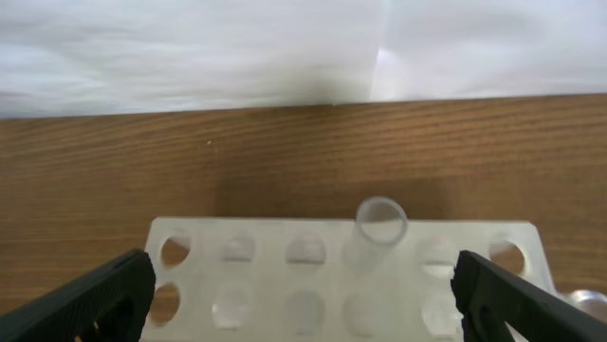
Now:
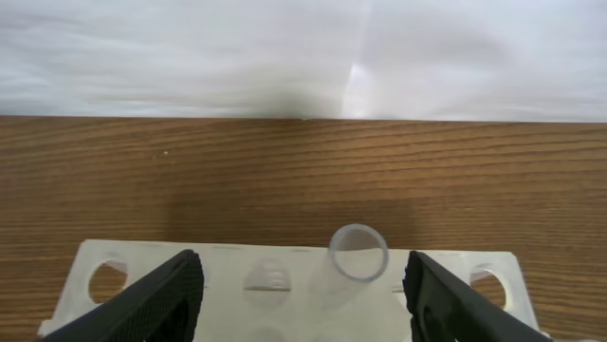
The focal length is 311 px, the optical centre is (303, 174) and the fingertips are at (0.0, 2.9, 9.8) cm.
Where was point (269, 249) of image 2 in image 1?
[306, 223]
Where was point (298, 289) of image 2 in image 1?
[332, 257]
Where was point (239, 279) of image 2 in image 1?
[281, 250]
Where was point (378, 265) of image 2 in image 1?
[399, 231]
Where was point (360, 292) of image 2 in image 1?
[386, 257]
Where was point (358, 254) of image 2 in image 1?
[383, 224]
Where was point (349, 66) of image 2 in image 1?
[376, 51]
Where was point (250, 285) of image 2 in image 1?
[291, 254]
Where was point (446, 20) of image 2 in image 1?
out of view
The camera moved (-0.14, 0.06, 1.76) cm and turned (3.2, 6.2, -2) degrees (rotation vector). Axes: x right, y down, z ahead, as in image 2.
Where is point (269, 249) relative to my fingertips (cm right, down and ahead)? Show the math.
Same point in image 1: (306, 223)
Lens distortion: small
Corrected for the turn = (306, 223) rotated by (-3.2, -6.2, 2) degrees = (270, 241)
Parallax in y = 241 - 249 = -8 px, too small to triangulate
Estimated depth ≈ 12.7 cm
Right of the camera = (x - centre x) * depth / focal length = (269 - 303) * 12.7 / 311 = -1.4 cm
Down from the camera = (y - centre y) * depth / focal length = (249 - 174) * 12.7 / 311 = 3.1 cm
From the fingertips = (right, down, depth) - fingertips = (-1.4, 3.1, 12.7) - (0.0, 2.9, 9.8) = (-1.4, 0.2, 2.9) cm
Between the fingers? no
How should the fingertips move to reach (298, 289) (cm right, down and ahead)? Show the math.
Same point in image 1: (332, 257)
Lens distortion: small
Corrected for the turn = (332, 257) rotated by (-3.2, -6.2, 2) degrees = (295, 276)
Parallax in y = 276 - 289 = -13 px
Pixels from centre = 276 - 174 = 102 px
Depth = (focal length * move down - pixels from centre * move ahead) / parallax = (311 * 0.06 - 102 * 1.76) / (-13) = (18.66 - 179.52) / (-13) = -160.86 / (-13) = 12.4 cm
Right of the camera = (x - centre x) * depth / focal length = (298 - 303) * 12.4 / 311 = -0.2 cm
Down from the camera = (y - centre y) * depth / focal length = (289 - 174) * 12.4 / 311 = 4.6 cm
From the fingertips = (right, down, depth) - fingertips = (-0.2, 4.6, 12.4) - (0.0, 2.9, 9.8) = (-0.2, 1.7, 2.6) cm
Between the fingers? no
